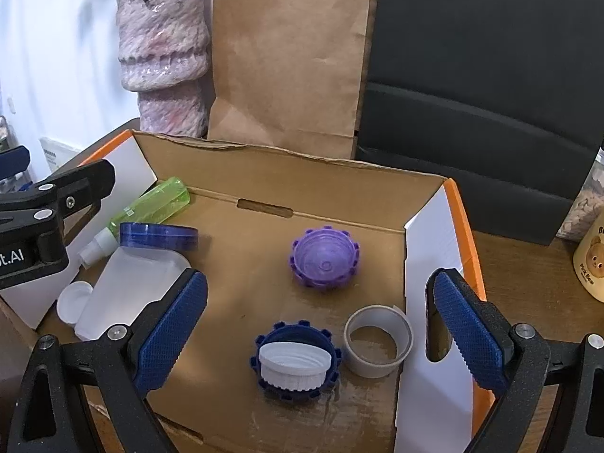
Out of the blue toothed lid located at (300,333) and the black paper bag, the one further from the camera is the black paper bag.
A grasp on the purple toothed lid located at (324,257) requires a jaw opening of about 5.1 cm.
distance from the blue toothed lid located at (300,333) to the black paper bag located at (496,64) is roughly 25.1 cm
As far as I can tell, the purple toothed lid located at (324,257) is 21.4 cm from the camera.
